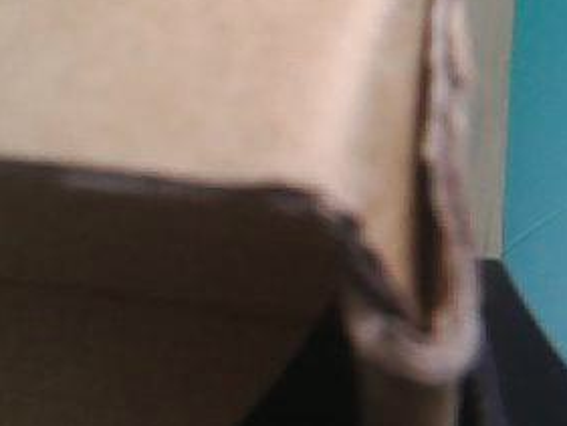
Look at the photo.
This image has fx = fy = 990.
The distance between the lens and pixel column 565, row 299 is 251 mm.
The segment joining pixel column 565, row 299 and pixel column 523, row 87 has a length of 65 mm.
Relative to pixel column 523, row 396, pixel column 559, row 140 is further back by 183 mm.
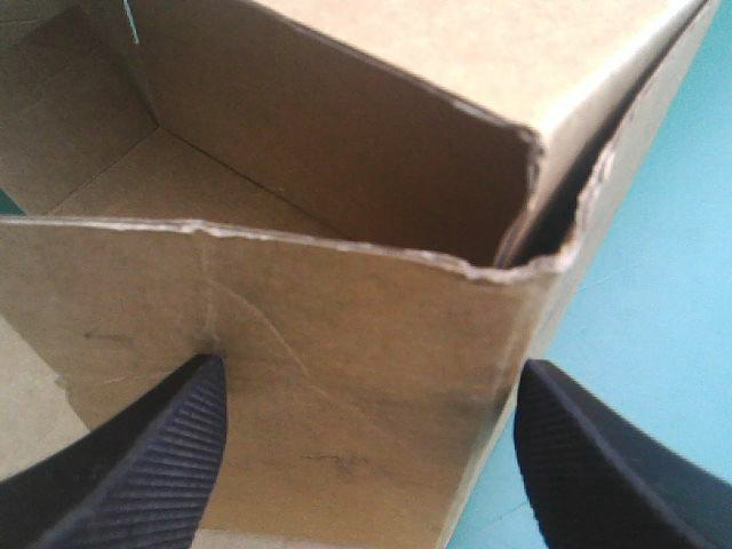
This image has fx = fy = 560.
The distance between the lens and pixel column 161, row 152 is 359 mm.
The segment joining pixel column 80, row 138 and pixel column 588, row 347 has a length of 305 mm.
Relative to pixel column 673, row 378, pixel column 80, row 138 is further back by 75 mm.
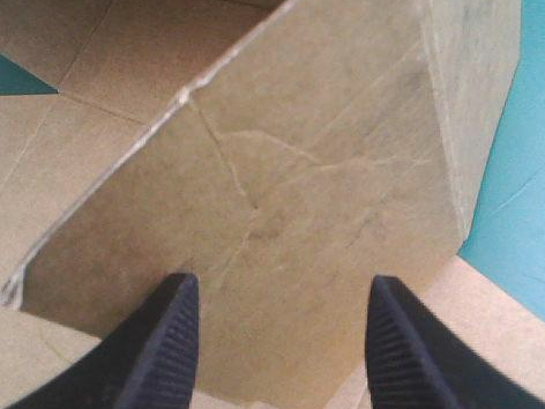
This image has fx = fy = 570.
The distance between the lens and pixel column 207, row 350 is 154 mm.
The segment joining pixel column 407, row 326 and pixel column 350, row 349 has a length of 154 mm.
